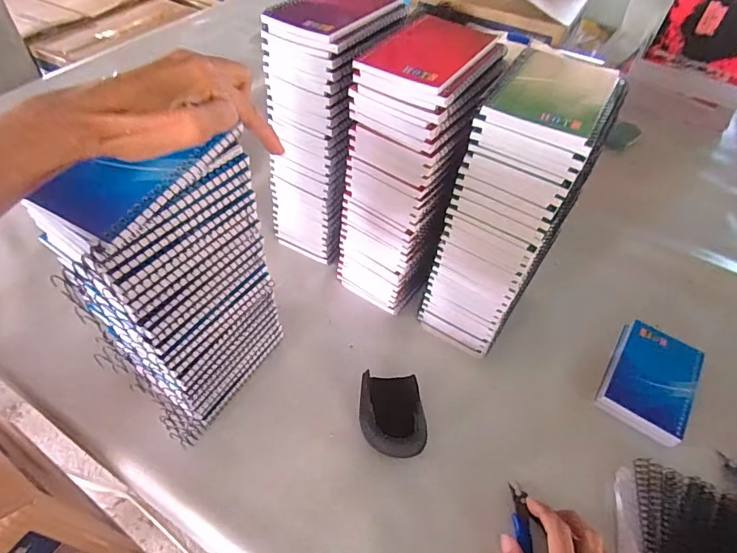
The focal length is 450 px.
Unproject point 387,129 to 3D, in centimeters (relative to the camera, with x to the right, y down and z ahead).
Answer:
(1.6, -13.0, 40.3)

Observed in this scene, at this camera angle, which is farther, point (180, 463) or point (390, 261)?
point (390, 261)

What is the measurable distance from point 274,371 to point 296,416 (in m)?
0.06

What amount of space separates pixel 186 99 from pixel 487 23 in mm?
1032

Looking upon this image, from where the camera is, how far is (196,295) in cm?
37.0

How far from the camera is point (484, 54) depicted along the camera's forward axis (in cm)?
40.3

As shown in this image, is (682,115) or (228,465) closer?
(228,465)

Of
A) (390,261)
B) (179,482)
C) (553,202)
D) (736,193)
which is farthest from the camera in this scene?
(736,193)

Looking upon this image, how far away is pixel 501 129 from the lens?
1.197 feet

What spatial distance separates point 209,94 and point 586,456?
47.6 cm

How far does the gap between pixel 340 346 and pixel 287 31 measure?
32.9 cm

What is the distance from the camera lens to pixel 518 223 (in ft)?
1.33

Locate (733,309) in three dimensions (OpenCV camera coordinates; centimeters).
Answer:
(45.9, 4.2, 58.7)

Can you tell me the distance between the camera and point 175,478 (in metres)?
0.42

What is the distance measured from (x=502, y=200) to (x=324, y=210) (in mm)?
222

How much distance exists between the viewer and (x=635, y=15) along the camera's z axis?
97.8 centimetres

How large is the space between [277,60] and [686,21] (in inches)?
30.85

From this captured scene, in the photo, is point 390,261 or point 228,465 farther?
point 390,261

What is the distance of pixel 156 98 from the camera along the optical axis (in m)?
0.27

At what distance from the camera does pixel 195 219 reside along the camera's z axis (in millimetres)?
330

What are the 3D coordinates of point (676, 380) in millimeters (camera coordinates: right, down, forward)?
(336, 113, 505)

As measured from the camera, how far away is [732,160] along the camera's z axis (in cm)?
82.7

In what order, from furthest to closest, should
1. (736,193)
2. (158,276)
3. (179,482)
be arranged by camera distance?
(736,193) > (179,482) > (158,276)
